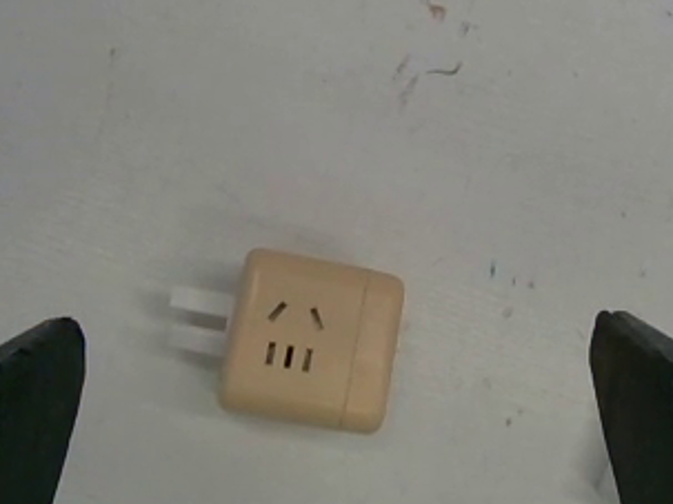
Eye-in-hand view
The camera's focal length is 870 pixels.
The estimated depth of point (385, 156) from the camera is 0.369 m.
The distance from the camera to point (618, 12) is 0.395 m.
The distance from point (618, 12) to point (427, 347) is 0.183 m.
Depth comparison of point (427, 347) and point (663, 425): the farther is point (427, 347).
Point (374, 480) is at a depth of 0.351 m.
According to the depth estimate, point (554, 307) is 0.371 m from the camera.
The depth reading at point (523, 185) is 0.376 m.
